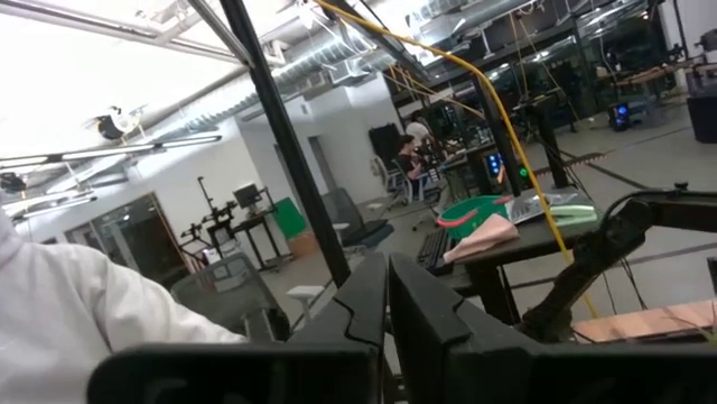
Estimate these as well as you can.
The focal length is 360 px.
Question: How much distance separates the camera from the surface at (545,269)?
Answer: 10.0 feet

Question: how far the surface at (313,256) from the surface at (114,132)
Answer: 10.1 feet

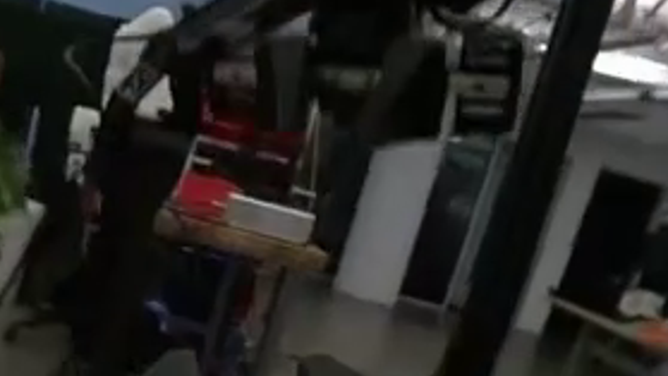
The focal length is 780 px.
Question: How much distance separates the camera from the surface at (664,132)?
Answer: 17.7 feet

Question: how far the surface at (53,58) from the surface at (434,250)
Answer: 9.1 feet

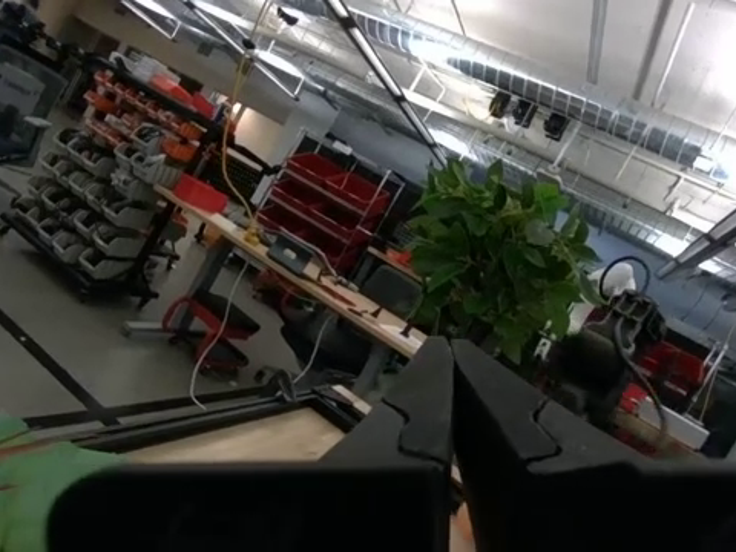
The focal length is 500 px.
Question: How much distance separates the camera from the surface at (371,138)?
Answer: 18.4 feet

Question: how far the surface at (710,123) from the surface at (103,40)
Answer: 17.6 feet

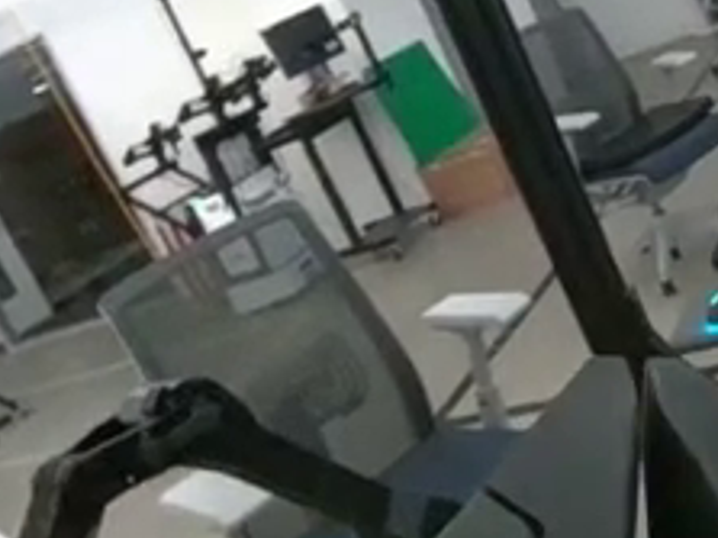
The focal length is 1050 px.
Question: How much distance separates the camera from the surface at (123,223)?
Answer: 18.6 feet

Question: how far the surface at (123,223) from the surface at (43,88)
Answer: 2.6 feet

